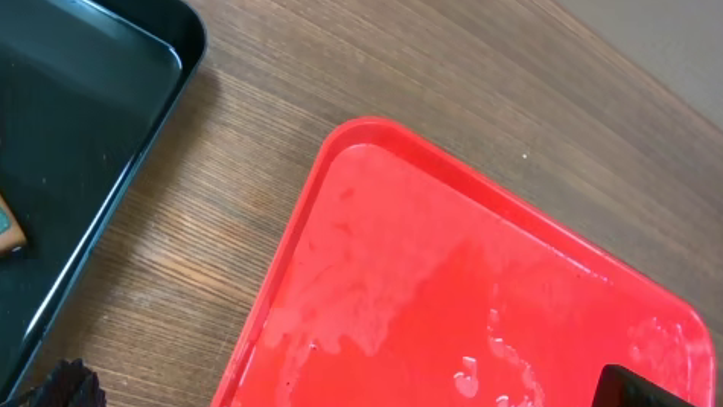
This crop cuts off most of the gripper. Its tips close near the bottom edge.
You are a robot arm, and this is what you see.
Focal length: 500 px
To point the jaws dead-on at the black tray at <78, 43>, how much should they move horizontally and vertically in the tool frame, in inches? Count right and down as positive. -6.1, -1.5
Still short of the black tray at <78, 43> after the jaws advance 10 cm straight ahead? Yes
